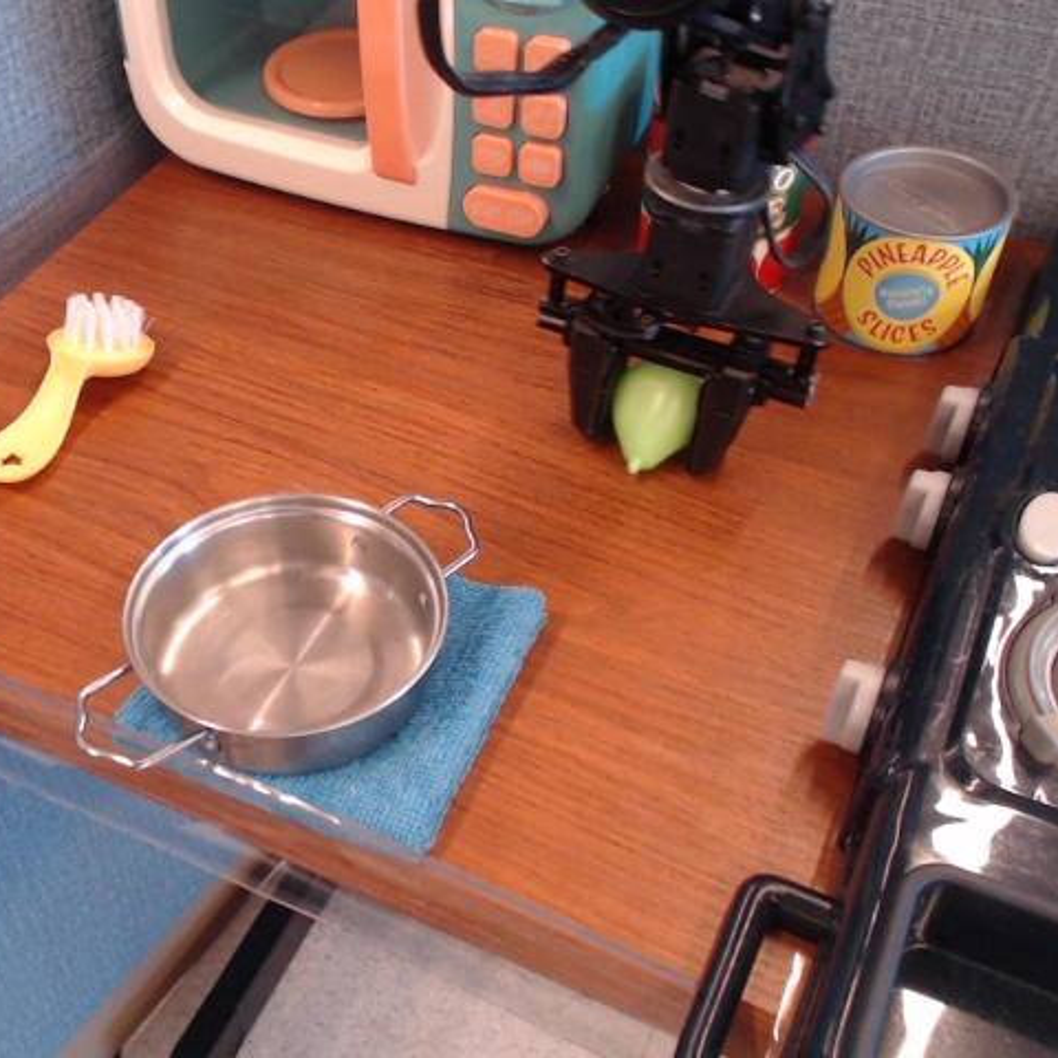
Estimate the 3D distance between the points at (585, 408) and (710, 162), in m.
0.110
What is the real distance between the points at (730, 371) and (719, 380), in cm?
0.5
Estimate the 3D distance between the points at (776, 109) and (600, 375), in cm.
11.2
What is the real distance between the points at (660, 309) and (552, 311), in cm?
4.6
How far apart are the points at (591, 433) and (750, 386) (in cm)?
6.8
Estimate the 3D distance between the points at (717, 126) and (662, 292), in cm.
6.2
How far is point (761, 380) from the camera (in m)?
0.460
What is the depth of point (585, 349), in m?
0.475
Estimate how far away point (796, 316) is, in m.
0.452
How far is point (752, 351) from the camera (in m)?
0.455
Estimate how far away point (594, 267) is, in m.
0.467
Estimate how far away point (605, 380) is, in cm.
48.8
